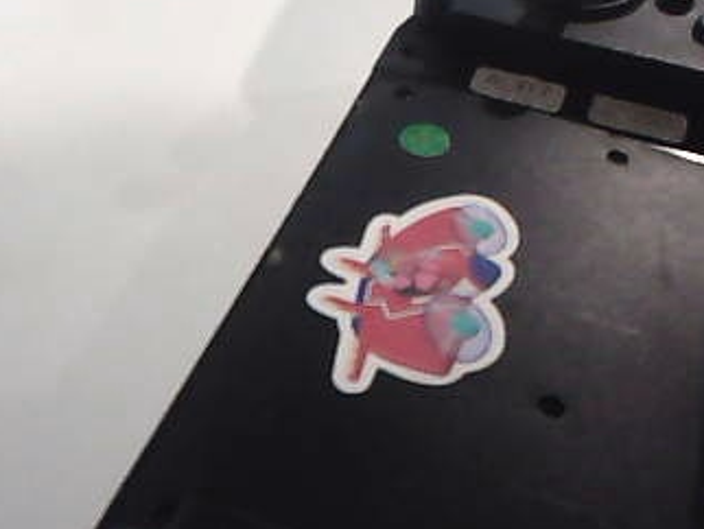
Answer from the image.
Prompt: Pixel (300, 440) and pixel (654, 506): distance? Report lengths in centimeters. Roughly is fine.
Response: 5

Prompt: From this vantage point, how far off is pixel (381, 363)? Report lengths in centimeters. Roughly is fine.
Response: 16

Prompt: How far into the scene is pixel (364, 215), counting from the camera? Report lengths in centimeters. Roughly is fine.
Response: 18

